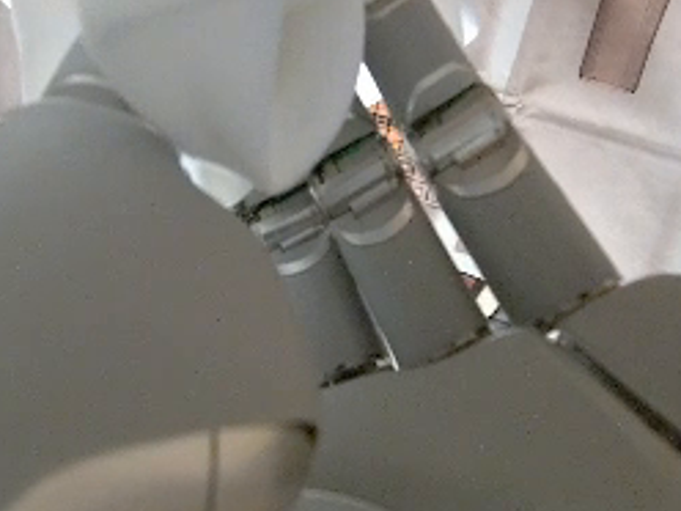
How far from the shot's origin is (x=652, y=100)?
55.6 centimetres

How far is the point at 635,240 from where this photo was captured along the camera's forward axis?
1.944ft

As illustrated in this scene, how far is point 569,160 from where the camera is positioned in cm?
57.4

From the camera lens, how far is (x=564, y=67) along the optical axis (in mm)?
552

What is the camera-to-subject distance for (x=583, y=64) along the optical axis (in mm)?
549

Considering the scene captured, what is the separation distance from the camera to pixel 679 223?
0.586 metres

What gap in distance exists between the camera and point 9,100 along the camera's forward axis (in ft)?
1.971
